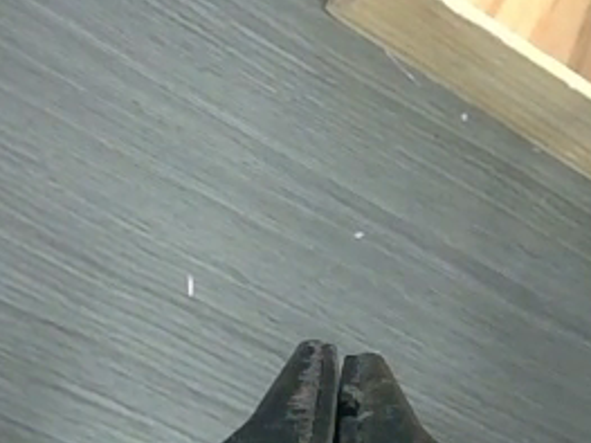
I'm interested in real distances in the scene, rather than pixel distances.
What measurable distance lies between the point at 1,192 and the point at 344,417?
24.3 cm

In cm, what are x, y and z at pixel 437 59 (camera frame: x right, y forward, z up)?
(5.6, 38.4, 6.4)

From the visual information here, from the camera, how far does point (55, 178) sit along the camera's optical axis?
0.338m

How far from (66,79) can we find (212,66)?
54 mm

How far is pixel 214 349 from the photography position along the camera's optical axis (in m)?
0.343

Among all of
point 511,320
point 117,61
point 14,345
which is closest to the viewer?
point 14,345

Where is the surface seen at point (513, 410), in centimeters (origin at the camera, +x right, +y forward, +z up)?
(8.7, 37.9, -7.5)

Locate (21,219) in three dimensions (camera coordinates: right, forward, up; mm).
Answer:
(-91, 331, 0)

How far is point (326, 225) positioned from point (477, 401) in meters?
0.091

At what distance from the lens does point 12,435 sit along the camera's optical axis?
1.031 feet

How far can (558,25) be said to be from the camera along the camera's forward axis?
424 millimetres

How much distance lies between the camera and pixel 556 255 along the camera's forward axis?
402 mm

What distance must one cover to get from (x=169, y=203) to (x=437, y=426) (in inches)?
5.15

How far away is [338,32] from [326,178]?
0.199 feet

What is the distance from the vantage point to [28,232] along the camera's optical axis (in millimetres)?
330

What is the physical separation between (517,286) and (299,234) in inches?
3.77

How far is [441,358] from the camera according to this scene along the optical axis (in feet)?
1.224

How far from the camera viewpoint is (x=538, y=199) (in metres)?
0.405

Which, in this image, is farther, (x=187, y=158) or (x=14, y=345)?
(x=187, y=158)

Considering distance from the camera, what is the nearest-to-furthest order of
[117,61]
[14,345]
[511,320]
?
1. [14,345]
2. [117,61]
3. [511,320]

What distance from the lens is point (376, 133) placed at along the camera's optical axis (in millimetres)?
385

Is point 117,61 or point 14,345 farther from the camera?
point 117,61
